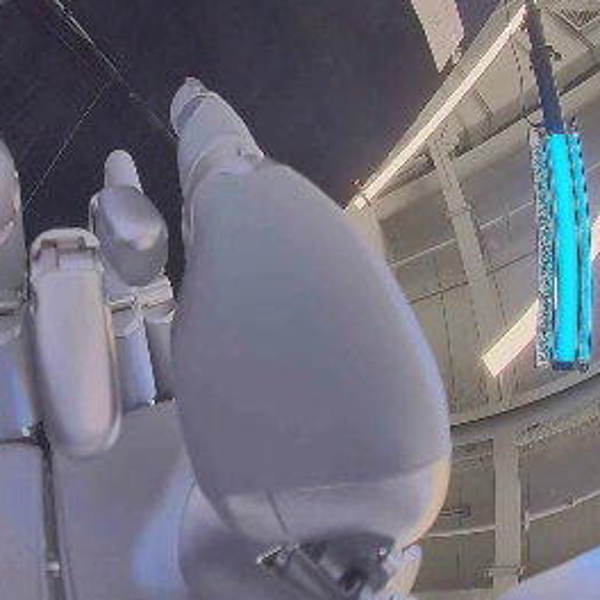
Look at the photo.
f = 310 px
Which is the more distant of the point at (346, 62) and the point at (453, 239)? The point at (453, 239) is further.
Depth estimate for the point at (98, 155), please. Around 0.642m.
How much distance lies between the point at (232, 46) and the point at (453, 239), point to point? Somewhere around 2.504m.
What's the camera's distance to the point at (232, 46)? Close to 0.806m.
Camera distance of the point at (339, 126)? 1.108m or so.
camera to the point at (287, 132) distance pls Estimated at 1.047m.
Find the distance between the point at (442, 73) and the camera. That's 1.120m.
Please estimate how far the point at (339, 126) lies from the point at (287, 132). Best guess: 0.217m.
